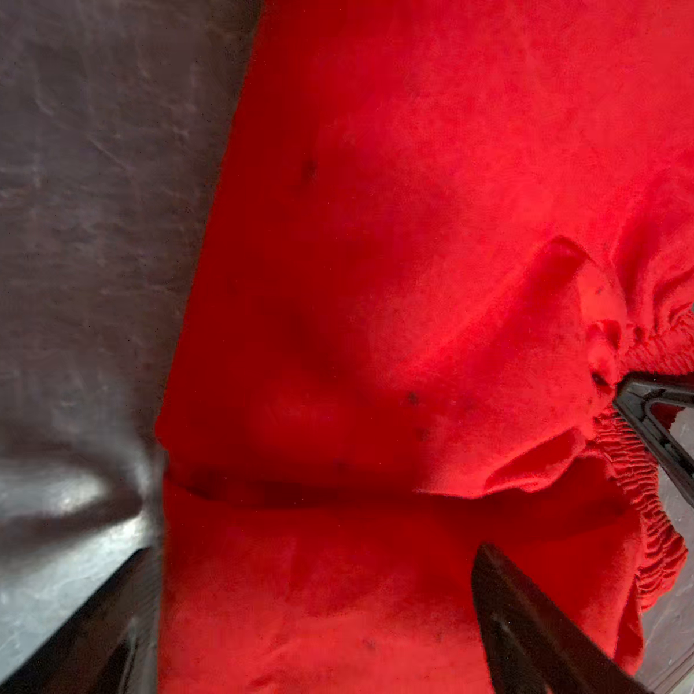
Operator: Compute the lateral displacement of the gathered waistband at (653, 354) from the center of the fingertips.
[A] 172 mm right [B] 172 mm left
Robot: [A]
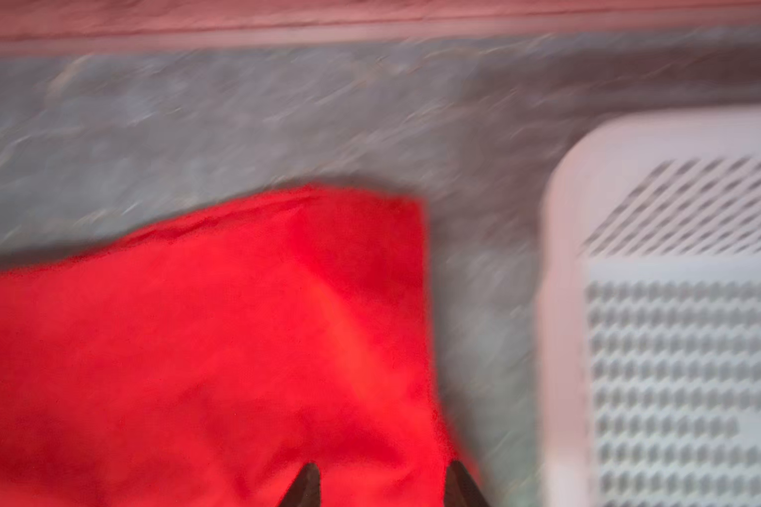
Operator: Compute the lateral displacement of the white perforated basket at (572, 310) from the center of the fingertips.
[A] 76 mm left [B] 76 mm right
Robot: [B]
